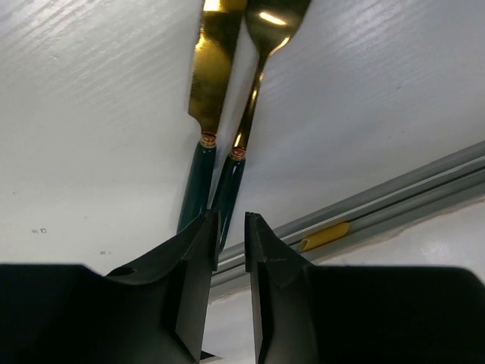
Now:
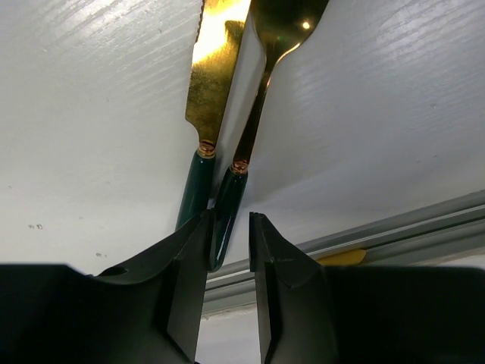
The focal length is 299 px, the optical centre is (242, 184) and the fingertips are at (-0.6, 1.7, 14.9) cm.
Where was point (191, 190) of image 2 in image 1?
[194, 179]
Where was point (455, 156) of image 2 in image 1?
[418, 131]
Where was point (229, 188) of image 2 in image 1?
[229, 174]
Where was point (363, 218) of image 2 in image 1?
[344, 192]
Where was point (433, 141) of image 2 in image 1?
[400, 118]
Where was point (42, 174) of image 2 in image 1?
[47, 177]
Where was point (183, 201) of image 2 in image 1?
[186, 190]
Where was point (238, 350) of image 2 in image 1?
[241, 332]
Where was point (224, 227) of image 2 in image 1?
[225, 213]
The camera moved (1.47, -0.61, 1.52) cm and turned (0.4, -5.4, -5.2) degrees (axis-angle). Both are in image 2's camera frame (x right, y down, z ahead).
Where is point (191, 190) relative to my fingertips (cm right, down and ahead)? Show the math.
Match in image 1: (194, 179)
Lens distortion: small
With the camera's turn undone = (194, 179) rotated by (-0.4, 5.4, 5.2) degrees = (223, 178)
Parallax in x = 223 - 191 = 32 px
Pixels from centre = 223 - 242 = -19 px
Depth = (focal length × move right - pixels from centre × move ahead) / parallax = (299 × 1.47 - (-19) × 1.52) / 32 = (439.53 - (-28.88)) / 32 = 468.41 / 32 = 14.6 cm
Right of the camera = (x - centre x) × depth / focal length = (191 - 242) × 14.6 / 299 = -2.5 cm
Down from the camera = (y - centre y) × depth / focal length = (190 - 184) × 14.6 / 299 = 0.3 cm
From the fingertips = (right, down, depth) - fingertips = (-2.5, 0.3, 14.6) - (-0.6, 1.7, 14.9) = (-1.9, -1.4, -0.3) cm
Between the fingers? maybe
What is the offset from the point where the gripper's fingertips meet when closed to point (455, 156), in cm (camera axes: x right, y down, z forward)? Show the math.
Match in image 1: (418, 131)
Lens distortion: small
With the camera's turn undone = (418, 131) rotated by (-0.4, 5.4, 5.2) degrees = (462, 148)
Parallax in y = 148 - 156 = -8 px, too small to triangulate
Depth by eye ≈ 13.6 cm
Right of the camera = (x - centre x) × depth / focal length = (455 - 242) × 13.6 / 299 = 9.7 cm
Down from the camera = (y - centre y) × depth / focal length = (156 - 184) × 13.6 / 299 = -1.3 cm
From the fingertips = (right, down, depth) - fingertips = (9.7, -1.3, 13.6) - (-0.6, 1.7, 14.9) = (10.3, -3.0, -1.3) cm
Between the fingers? no
